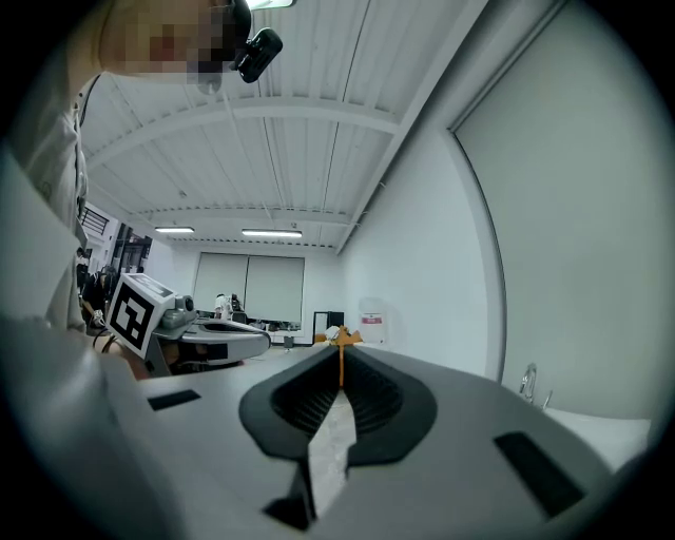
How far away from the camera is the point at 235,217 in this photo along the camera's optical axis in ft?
8.709

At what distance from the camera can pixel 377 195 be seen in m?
2.202

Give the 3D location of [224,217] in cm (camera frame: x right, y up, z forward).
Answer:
(-222.2, 97.0, 261.6)

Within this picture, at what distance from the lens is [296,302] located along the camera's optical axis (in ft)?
15.180

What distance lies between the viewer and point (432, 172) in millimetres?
1011

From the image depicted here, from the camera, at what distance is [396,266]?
1.573 m

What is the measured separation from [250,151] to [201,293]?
488.5cm

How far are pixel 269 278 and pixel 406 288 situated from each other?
14.094 feet

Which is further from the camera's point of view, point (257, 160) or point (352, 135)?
point (257, 160)

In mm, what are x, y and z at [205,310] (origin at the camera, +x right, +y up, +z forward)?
(-4292, -1364, 4133)

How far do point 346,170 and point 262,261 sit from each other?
12.875ft

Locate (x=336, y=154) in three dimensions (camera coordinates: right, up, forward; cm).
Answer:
(-2.9, 135.7, 167.2)

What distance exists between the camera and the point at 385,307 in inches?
68.03

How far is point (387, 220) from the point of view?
182.9 centimetres

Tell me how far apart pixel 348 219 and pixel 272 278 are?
10.015ft

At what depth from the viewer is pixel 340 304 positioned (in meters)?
4.655

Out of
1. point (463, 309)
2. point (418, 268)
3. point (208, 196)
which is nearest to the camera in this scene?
point (463, 309)

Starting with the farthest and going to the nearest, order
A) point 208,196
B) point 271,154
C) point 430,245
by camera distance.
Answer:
point 208,196
point 271,154
point 430,245

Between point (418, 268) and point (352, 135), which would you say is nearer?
point (418, 268)

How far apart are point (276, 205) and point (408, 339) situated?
2857 millimetres

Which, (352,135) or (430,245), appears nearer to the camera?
(430,245)

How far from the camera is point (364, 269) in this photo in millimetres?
2612

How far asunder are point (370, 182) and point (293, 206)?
59.53 inches
